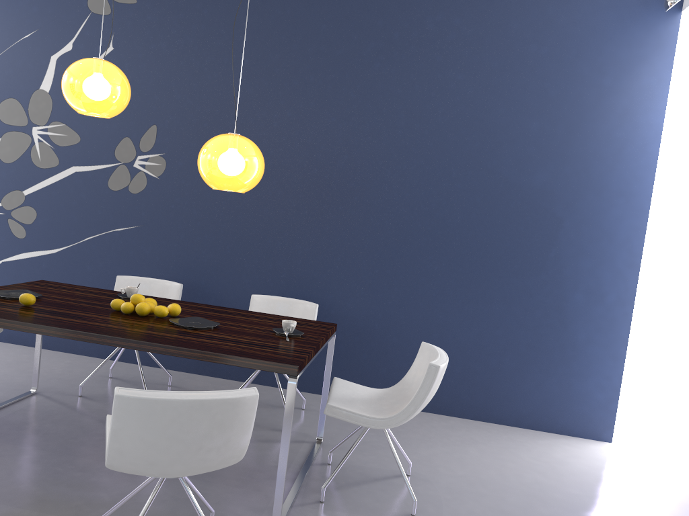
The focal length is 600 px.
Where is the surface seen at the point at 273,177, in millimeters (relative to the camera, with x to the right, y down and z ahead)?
(-567, -647, 4763)

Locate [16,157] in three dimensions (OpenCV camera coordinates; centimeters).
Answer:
(-279, -85, 507)

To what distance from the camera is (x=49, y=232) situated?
5070 mm

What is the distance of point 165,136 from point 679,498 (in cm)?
446

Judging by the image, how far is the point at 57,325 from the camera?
287cm

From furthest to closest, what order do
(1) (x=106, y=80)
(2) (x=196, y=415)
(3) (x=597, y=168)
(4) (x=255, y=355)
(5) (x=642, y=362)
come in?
(5) (x=642, y=362)
(3) (x=597, y=168)
(1) (x=106, y=80)
(4) (x=255, y=355)
(2) (x=196, y=415)

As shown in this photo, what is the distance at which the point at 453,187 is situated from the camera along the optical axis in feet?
15.0

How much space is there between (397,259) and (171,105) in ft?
7.26

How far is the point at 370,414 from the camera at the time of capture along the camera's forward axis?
308cm

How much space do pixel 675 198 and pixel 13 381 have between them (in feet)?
16.8

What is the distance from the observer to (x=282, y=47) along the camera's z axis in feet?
15.4

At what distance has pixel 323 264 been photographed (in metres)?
4.75

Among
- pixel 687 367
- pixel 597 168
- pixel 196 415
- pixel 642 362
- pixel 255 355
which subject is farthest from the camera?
pixel 642 362

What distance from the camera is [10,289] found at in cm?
358

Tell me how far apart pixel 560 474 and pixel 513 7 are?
10.8 feet

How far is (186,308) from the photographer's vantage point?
3686 mm

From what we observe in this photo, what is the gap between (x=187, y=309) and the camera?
3.65 metres

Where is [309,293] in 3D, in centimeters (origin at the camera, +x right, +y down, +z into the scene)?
(-28, 28, 478)

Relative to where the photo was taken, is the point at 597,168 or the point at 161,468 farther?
the point at 597,168

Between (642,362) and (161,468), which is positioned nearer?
(161,468)

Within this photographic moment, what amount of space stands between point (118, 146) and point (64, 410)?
2.19 metres

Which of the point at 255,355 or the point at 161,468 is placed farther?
the point at 255,355

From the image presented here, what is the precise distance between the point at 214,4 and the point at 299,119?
3.79 feet
